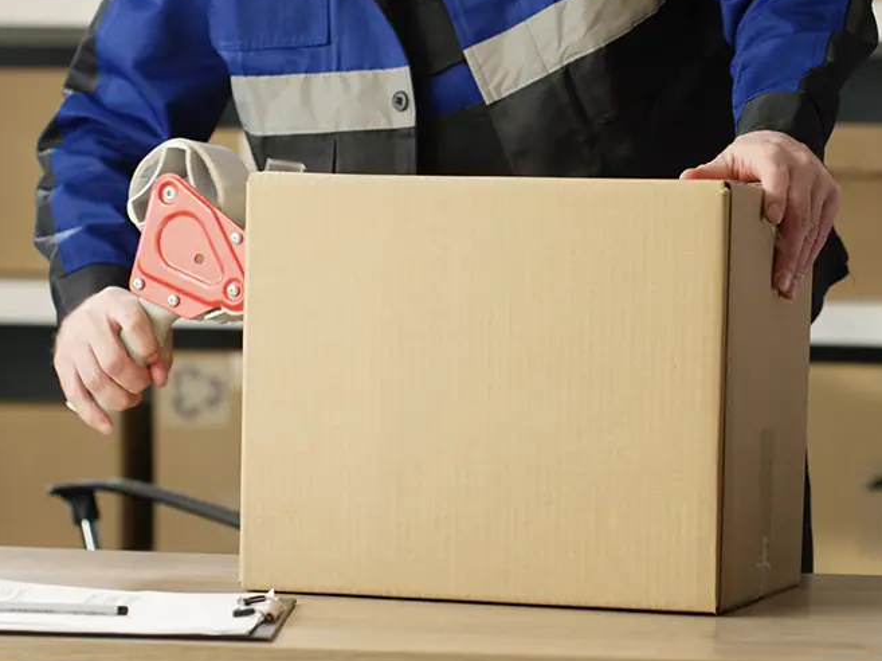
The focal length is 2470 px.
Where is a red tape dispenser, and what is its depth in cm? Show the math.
Position in the image: (188, 254)
Endpoints: (161, 173), (212, 317)
Apparent size = √((212 − 161)² + (317 − 173)²) = 153 px
Actual size ≈ 10.5 cm
Distance from the camera = focal length × actual size ÷ apparent size = 2470 × 10.5 ÷ 153 = 169.5 cm
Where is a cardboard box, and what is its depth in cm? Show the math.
Position in the image: (522, 394)
Endpoints: (246, 366), (802, 418)
Apparent size = √((802 − 246)² + (418 − 366)²) = 558 px
Actual size ≈ 35.9 cm
Distance from the camera = focal length × actual size ÷ apparent size = 2470 × 35.9 ÷ 558 = 158.9 cm
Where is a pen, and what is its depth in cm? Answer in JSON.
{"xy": [10, 607], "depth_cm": 155.2}
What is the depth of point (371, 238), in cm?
159.5
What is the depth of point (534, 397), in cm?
158.1
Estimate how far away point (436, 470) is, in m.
1.60
